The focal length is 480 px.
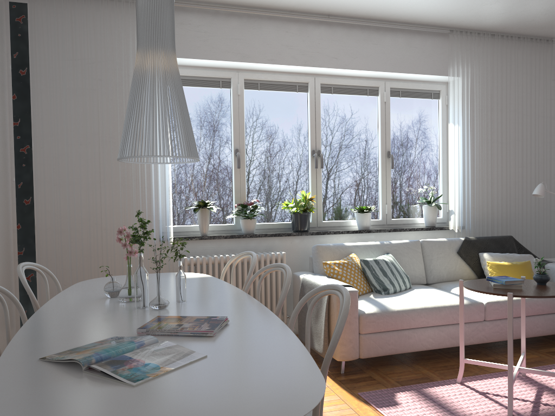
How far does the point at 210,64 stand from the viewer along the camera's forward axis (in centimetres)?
425

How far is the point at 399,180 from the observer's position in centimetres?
498

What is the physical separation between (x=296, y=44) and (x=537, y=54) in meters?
2.66

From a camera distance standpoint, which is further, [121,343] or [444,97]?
[444,97]

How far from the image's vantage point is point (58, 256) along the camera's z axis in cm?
373

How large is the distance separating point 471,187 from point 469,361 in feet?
7.44

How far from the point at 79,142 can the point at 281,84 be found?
1901mm

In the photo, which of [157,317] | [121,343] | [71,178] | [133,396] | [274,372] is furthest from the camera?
[71,178]

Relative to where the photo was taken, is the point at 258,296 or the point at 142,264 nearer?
the point at 142,264

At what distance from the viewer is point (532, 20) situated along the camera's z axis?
4607mm

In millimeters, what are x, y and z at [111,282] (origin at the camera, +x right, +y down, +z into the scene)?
(-787, 314, 2284)

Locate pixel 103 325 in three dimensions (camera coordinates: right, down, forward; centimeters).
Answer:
(-64, 40, 177)

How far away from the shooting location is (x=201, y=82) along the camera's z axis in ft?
14.3

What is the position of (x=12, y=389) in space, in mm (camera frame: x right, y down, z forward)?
(-641, 418, 1163)

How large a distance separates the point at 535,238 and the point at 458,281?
4.49 ft

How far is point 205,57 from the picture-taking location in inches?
162

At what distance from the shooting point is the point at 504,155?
195 inches

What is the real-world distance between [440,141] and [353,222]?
1.32 metres

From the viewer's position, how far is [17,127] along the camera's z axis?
3.72 meters

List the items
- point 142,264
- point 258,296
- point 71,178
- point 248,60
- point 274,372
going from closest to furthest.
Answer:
point 274,372
point 142,264
point 258,296
point 71,178
point 248,60

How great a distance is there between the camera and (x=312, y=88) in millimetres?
4636

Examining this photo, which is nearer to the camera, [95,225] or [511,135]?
[95,225]

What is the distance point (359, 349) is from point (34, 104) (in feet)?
9.92
